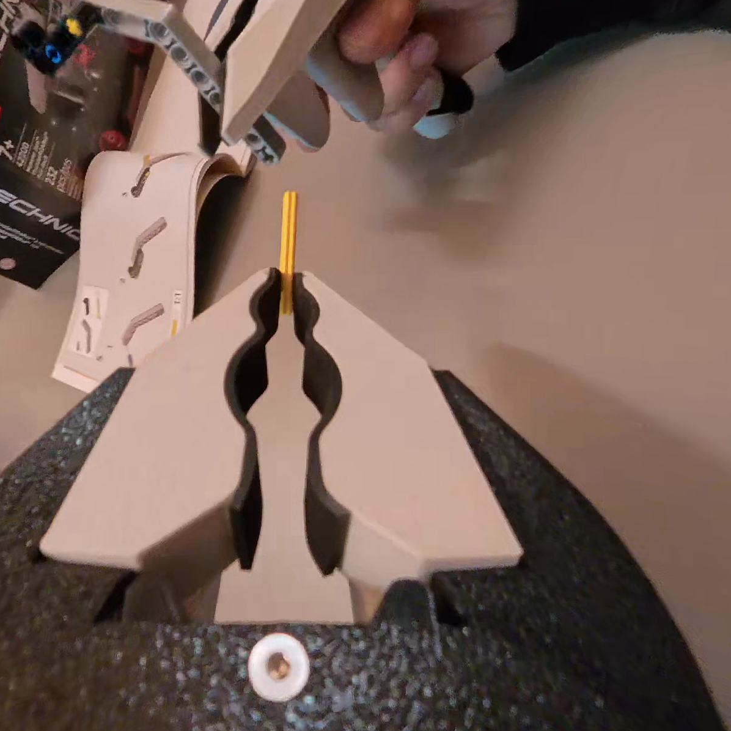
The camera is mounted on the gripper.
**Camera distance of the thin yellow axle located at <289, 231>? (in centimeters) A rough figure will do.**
15cm, roughly.

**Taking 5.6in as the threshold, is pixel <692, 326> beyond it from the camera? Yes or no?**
Yes.

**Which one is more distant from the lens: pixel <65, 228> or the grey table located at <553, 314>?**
Pixel <65, 228>, I'd say.

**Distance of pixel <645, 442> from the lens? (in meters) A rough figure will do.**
It's about 0.23m away.

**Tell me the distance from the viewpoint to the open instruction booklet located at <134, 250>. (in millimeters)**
Somewhere near 317mm.

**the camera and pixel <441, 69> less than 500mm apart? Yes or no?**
Yes.

